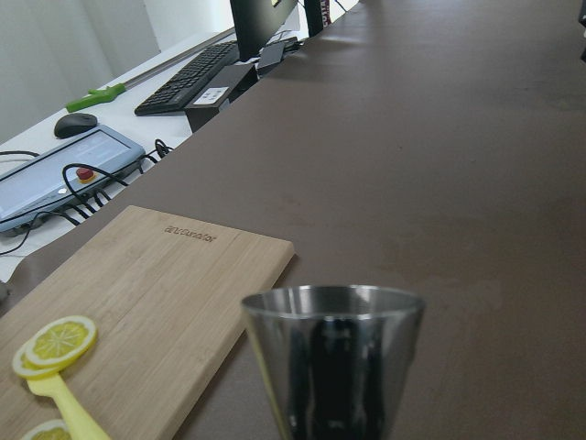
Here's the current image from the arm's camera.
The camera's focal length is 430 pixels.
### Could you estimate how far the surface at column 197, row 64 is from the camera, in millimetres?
Somewhere near 1222 mm.

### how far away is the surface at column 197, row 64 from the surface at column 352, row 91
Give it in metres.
approx 0.661 m

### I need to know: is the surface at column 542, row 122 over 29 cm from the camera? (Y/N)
Y

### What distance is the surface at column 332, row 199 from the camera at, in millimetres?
Around 510 mm.

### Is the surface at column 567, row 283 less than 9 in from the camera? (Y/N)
N

